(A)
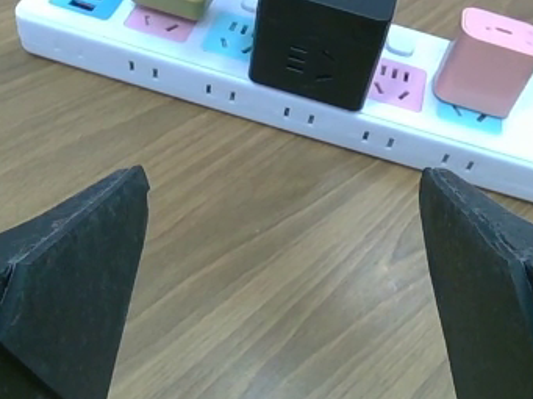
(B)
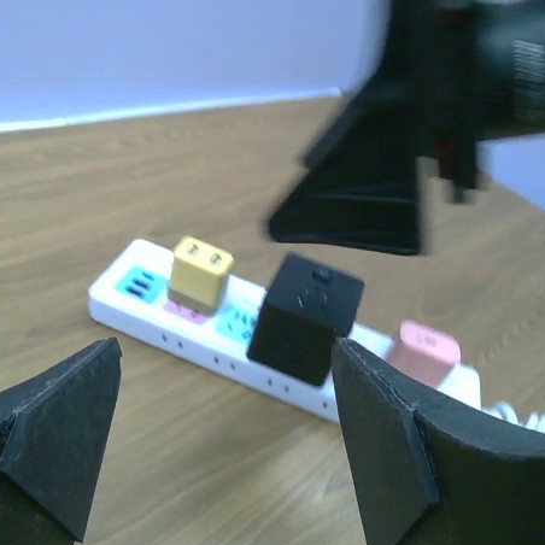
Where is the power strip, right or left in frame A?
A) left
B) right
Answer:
A) left
